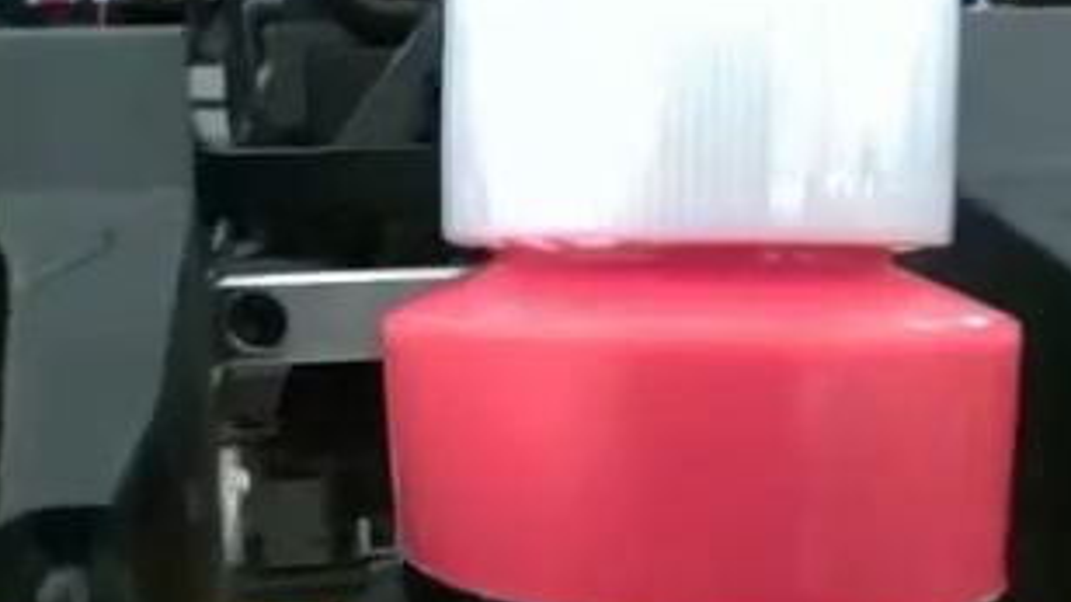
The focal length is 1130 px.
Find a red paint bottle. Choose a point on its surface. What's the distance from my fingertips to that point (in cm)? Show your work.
Where the fingertips would meet: pixel (600, 533), depth ≈ 11.0 cm
Red paint bottle: pixel (700, 398), depth ≈ 5.9 cm
Ahead = object depth − fingertip depth = 5.9 − 11.0 = -5.1 cm
Right of the fingertips ≈ 0.1 cm
Down from the fingertips ≈ -1.6 cm
Straight-line distance = √(ahead² + right² + down²) = √((-5.1)² + 0.1² + (-1.6)²) = 5.3 cm
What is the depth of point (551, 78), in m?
0.067
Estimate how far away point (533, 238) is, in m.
0.068
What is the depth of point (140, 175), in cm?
10.7
